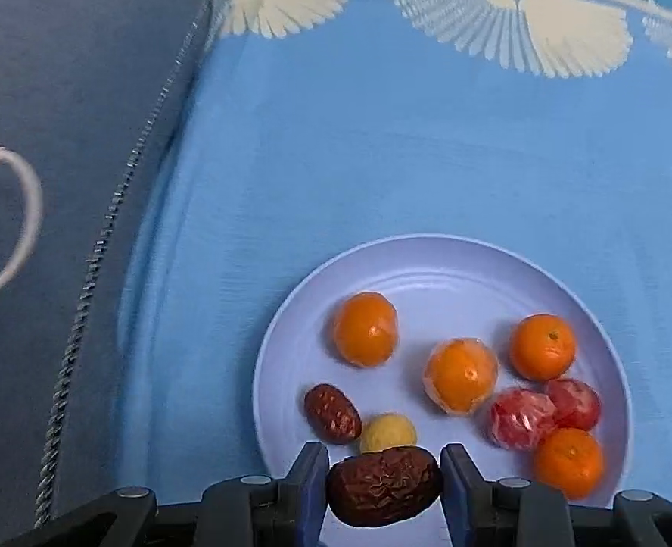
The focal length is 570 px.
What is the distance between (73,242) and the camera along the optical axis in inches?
10.34

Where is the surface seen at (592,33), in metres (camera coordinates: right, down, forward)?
(0.266, -0.262, 0.517)

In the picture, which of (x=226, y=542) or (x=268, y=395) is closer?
(x=226, y=542)

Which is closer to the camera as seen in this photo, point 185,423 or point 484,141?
point 185,423

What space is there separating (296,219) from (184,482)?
0.589ft

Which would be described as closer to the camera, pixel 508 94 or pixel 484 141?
pixel 484 141

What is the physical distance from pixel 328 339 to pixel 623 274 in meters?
0.211

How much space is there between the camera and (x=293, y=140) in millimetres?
407

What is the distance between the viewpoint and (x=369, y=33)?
49.5cm

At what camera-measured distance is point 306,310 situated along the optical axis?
0.992ft

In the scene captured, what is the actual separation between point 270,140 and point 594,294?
0.826 ft

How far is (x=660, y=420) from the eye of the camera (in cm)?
28.8

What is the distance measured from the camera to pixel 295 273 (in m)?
0.337

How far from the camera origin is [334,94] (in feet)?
1.448

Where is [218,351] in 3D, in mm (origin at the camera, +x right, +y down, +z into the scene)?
(-65, 42, 301)

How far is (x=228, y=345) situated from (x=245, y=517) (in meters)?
0.222

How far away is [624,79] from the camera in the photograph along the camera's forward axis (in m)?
0.484

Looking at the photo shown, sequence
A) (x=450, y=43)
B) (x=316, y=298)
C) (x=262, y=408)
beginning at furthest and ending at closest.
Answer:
1. (x=450, y=43)
2. (x=316, y=298)
3. (x=262, y=408)

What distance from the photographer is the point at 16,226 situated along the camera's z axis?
0.199 metres

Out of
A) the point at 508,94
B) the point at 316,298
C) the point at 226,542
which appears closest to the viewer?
the point at 226,542

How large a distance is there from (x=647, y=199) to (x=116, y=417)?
404mm

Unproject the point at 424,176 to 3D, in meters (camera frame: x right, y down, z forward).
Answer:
(0.062, -0.069, 0.393)

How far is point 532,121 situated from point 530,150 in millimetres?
37
